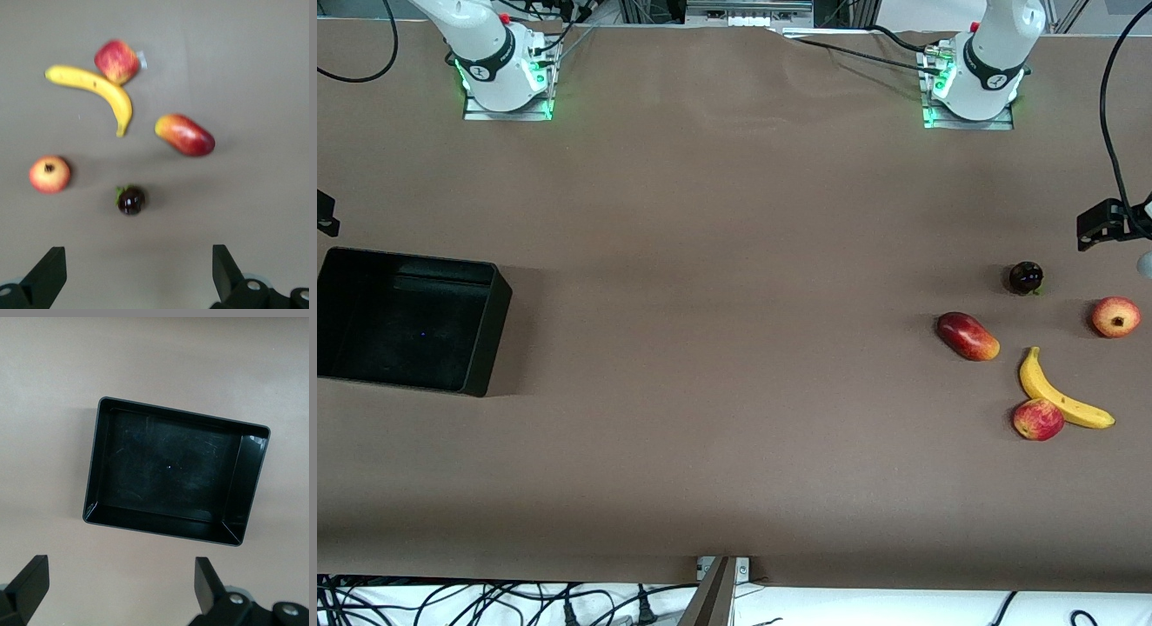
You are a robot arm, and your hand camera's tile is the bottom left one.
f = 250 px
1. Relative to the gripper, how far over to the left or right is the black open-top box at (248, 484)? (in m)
The left-right offset of the black open-top box at (248, 484) with respect to the end effector is 0.232 metres to the right.
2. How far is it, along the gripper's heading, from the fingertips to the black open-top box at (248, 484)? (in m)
Ignoring sideways offset, the black open-top box at (248, 484) is ahead of the fingertips along the gripper's axis by 0.339 metres.
